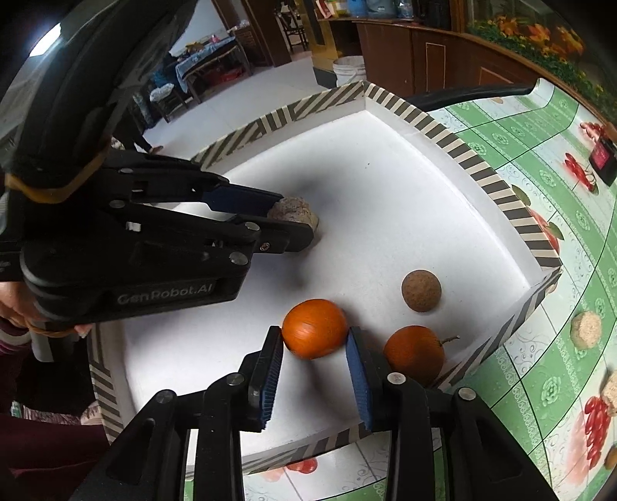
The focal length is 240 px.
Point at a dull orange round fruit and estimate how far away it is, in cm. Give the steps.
Location: (316, 324)
Opposite edges: (284, 341), (344, 316)
Apparent span = sqrt((344 - 284)^2 + (341 - 316)^2) = 65 px
Real span: about 3.1 cm
Distance = focal length * real span / apparent span = 240 * 3.1 / 65 = 11.4 cm
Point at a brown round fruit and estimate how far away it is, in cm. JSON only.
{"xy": [420, 288], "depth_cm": 11.3}
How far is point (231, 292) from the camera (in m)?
0.086
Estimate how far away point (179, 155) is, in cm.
184.5
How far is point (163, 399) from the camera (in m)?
0.063
